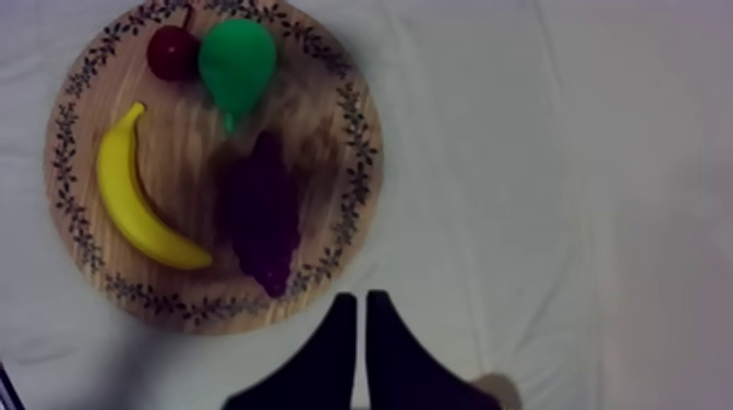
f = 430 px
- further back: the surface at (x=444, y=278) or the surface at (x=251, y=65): The surface at (x=444, y=278)
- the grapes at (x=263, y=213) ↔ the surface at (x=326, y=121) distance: 10 centimeters
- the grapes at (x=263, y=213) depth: 31 centimeters
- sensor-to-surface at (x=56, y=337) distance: 29 centimeters
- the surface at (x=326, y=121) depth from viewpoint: 37 centimeters
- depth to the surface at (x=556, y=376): 49 centimeters
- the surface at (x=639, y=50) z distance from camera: 37 centimeters
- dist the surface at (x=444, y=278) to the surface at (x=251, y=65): 27 centimeters
